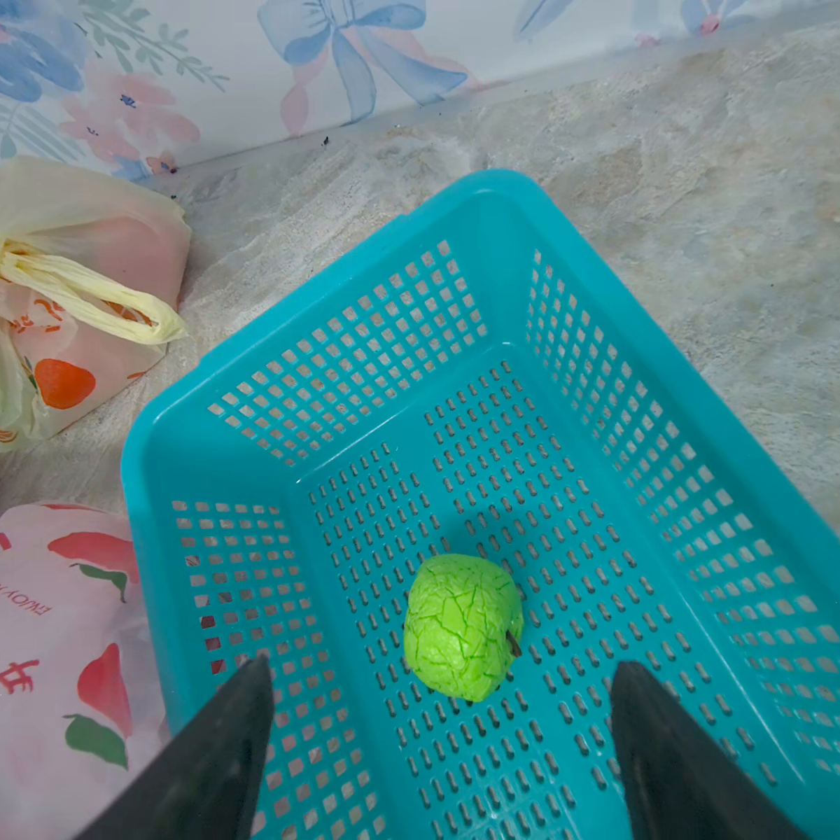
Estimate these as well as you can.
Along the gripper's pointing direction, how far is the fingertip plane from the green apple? 10.0 cm
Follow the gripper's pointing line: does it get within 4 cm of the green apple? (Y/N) N
